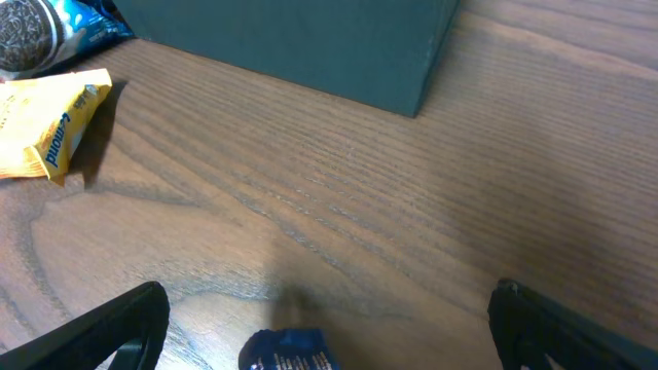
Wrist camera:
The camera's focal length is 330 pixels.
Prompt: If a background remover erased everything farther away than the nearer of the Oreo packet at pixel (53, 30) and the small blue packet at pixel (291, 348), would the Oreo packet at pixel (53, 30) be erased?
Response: yes

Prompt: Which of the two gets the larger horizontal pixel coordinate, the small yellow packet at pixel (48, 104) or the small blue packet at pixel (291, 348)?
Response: the small blue packet

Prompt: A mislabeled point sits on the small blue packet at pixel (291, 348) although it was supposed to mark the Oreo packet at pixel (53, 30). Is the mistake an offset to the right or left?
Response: right

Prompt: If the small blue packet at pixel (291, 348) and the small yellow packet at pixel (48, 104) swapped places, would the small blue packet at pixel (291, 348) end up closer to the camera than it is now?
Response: no

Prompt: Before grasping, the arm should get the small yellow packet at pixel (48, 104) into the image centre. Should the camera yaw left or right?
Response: left

